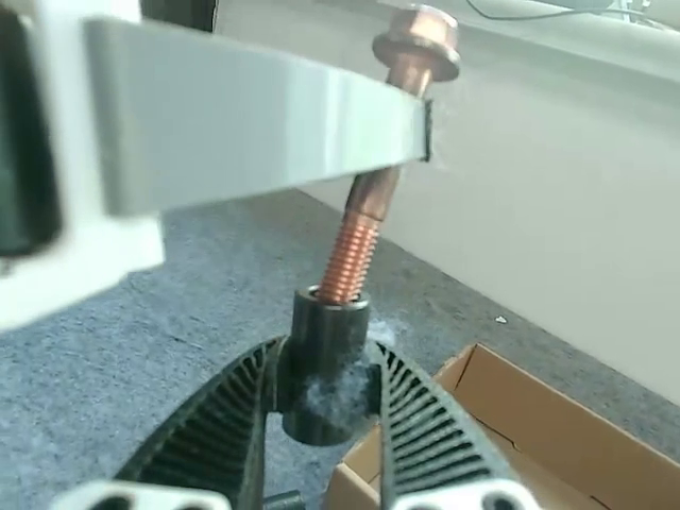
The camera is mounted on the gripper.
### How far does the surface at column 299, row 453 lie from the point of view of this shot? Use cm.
~26.5 cm

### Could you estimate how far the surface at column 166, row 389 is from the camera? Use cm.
~28.1 cm

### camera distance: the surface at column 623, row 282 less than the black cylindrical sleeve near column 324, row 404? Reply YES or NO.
NO

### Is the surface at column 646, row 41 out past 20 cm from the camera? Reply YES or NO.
YES

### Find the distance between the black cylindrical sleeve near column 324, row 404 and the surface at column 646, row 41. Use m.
~0.374 m

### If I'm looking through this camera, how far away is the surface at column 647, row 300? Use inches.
~15.7 in

